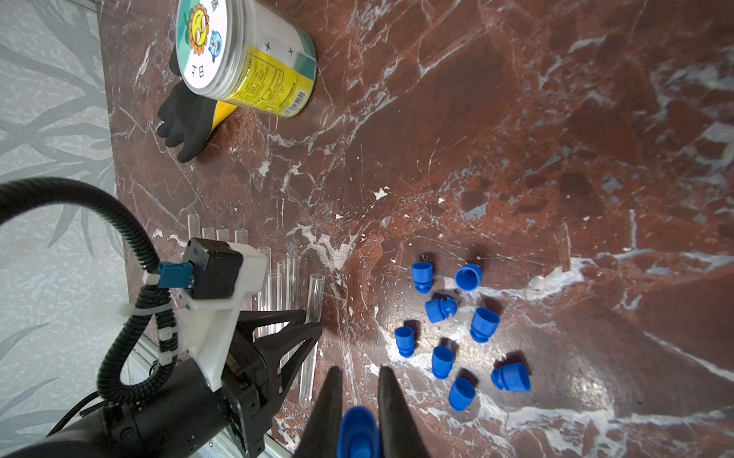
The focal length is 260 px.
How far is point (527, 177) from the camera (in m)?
0.163
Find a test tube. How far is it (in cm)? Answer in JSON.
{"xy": [317, 279], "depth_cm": 27.3}
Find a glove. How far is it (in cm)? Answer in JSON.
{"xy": [189, 113], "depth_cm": 34.1}
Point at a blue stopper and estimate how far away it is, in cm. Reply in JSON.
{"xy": [510, 379], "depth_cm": 16.8}
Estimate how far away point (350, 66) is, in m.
0.225
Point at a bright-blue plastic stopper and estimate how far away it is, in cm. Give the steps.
Location: (421, 268)
Opposite edges: (422, 262), (422, 293)
Size in pixels = 293 - 262 = 31 px
Physical size: about 2.3 cm
Depth = focal length * physical size / size in pixels = 260 * 2.3 / 31 = 19.3 cm
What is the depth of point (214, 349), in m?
0.178
